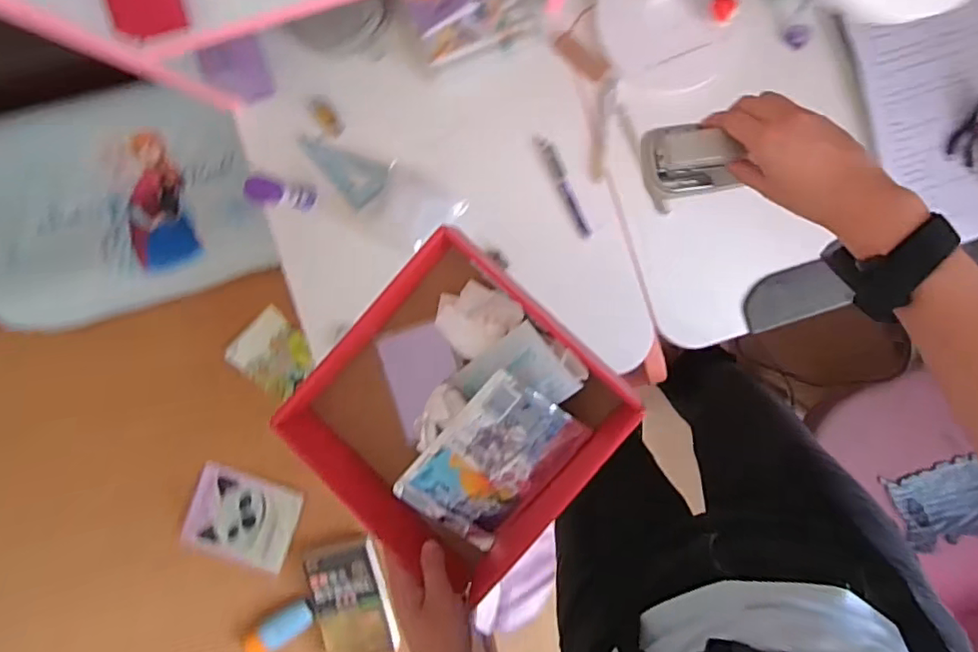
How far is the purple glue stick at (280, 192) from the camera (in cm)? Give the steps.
Edges: (243, 186), (316, 205)
Physical size ≈ 8.4 cm
Size in pixels = sqrt((316 - 243)^2 + (205 - 186)^2) = 75 px
Focal length ≈ 590 px
Depth = focal length * physical size / size in pixels = 590 * 8.4 / 75 = 66.1 cm
